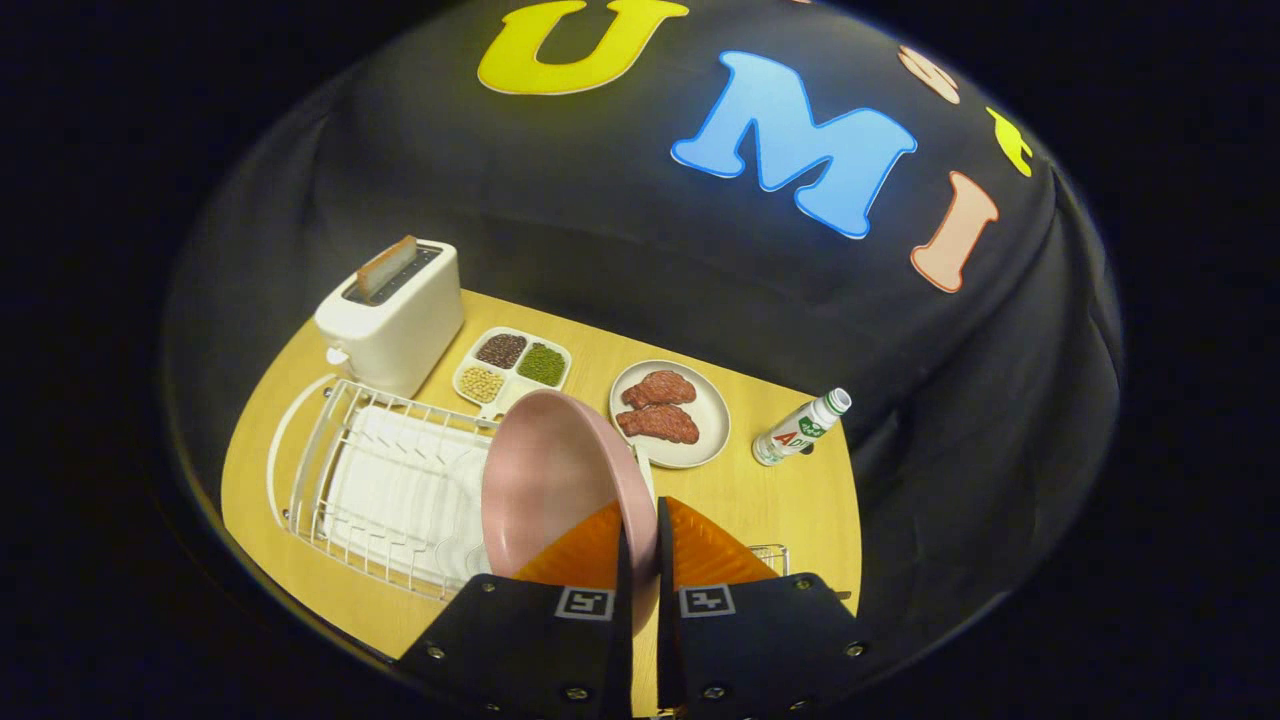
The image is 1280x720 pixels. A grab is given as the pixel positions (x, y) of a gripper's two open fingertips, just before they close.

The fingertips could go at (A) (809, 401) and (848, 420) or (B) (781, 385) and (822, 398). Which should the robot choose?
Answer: A

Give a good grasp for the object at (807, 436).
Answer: [[811, 395], [845, 423]]

